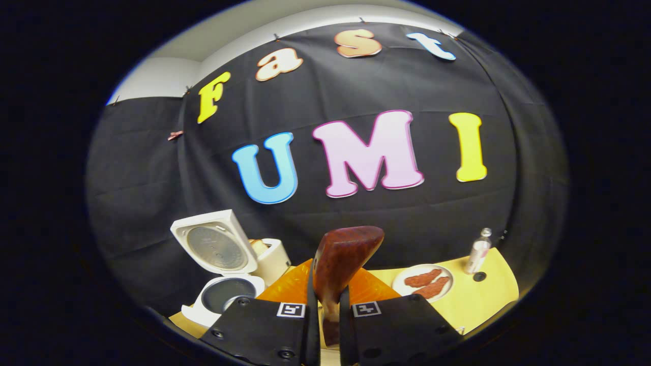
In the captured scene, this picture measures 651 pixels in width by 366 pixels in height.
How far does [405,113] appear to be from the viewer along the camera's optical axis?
1.590 feet

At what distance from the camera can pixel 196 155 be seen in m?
0.691

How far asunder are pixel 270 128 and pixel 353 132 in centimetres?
33.5

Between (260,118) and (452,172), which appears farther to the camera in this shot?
(260,118)

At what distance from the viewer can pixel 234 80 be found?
0.559 metres

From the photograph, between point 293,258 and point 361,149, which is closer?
point 361,149

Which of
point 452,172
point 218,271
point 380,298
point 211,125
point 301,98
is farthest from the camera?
point 211,125

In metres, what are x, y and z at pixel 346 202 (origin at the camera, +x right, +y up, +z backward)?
(0.075, -0.064, -0.600)

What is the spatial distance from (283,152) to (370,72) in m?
0.513

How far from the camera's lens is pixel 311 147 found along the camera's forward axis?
592 mm

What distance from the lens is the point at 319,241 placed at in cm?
65.9

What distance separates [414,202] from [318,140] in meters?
0.437

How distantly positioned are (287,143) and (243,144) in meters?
0.209

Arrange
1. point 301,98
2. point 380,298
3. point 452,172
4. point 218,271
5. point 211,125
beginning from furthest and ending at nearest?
point 211,125 > point 301,98 > point 452,172 > point 218,271 > point 380,298

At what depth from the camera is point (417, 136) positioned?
49.2 centimetres

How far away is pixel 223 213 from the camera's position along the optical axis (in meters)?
0.351

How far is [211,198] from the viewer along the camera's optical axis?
0.680 meters

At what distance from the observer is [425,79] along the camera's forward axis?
425 mm

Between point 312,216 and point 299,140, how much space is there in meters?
0.344

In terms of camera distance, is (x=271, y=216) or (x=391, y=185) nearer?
(x=391, y=185)

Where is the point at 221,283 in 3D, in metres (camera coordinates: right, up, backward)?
(-0.350, -0.368, -0.364)

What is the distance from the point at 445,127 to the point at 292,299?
2.245 feet

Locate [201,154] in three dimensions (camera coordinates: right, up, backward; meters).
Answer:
(-0.690, 0.202, -0.693)
